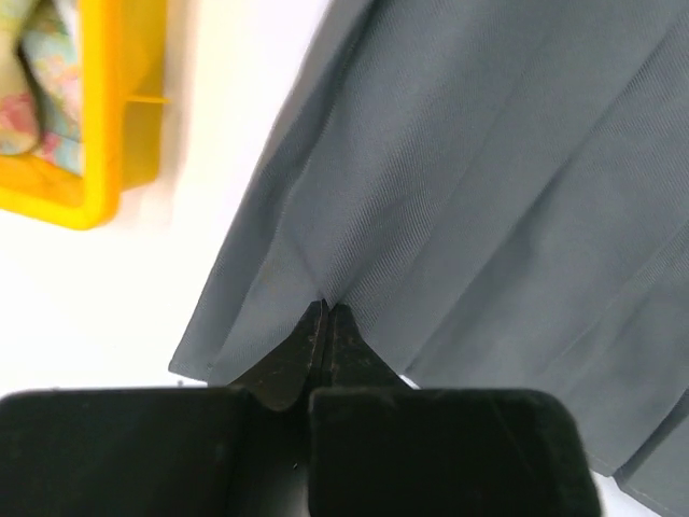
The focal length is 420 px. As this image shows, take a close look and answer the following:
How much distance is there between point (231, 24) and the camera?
0.214m

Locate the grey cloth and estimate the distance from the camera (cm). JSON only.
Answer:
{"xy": [484, 182], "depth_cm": 19.1}

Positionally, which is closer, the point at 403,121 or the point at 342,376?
the point at 342,376

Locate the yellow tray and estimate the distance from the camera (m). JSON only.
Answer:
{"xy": [97, 163], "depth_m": 0.189}

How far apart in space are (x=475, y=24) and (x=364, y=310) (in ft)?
0.377

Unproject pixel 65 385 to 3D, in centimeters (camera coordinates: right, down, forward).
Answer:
(-23.0, 9.8, 33.9)

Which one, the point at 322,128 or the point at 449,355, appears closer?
the point at 322,128

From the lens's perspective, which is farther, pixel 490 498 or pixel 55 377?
pixel 55 377

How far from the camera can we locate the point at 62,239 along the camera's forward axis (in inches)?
11.45

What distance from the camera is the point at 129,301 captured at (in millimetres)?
294

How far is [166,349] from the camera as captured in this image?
0.300 m

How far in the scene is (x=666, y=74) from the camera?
17.2 centimetres

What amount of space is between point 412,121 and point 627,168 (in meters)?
0.104

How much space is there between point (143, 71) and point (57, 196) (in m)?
0.075

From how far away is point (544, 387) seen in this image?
220 millimetres

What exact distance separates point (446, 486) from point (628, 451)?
9.97 inches

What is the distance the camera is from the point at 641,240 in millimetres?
192

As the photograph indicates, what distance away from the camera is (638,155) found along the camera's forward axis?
18.3 cm

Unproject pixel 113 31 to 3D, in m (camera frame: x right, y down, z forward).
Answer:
(-0.100, -0.099, 0.178)
